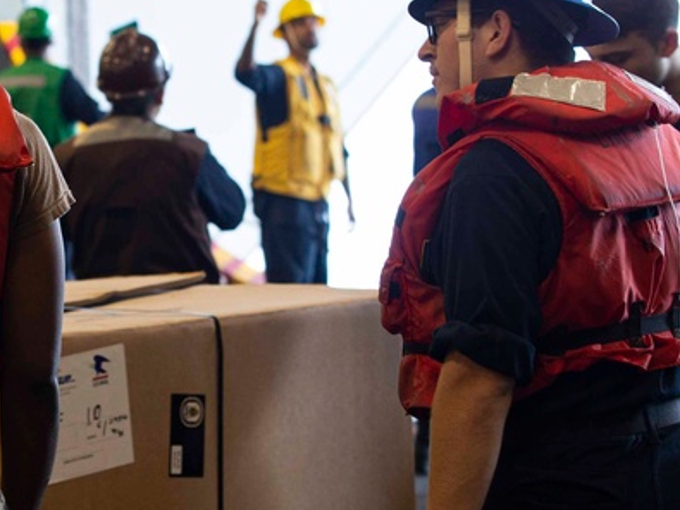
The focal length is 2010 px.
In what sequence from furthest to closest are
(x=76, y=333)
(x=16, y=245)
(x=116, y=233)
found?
(x=116, y=233), (x=76, y=333), (x=16, y=245)

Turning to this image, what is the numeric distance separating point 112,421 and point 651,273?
1.07 m

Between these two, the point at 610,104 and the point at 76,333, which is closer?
the point at 610,104

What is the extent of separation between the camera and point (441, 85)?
9.83 feet

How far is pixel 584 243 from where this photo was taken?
2.80 meters

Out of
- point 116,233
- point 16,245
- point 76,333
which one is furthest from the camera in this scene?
point 116,233

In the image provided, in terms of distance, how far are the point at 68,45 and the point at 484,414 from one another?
42.0 feet

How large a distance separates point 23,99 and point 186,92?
584 cm

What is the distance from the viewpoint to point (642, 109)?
2905mm

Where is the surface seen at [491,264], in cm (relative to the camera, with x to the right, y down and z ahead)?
(20, 1, 273)

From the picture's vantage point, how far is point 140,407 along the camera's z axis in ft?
11.7

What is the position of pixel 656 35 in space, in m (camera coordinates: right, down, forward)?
(0.60, -0.42, 3.95)

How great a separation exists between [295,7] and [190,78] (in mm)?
5065

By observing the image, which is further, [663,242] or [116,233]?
[116,233]

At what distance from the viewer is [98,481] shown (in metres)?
3.49

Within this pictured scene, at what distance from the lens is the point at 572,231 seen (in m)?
2.80

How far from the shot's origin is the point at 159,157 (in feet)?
19.0

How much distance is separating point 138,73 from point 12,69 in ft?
13.2

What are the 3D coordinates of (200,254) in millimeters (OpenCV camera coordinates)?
(-403, -3, 5825)

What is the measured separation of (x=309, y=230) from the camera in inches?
407

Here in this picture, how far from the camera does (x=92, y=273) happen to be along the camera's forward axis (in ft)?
19.3

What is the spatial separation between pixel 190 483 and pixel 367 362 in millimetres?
561
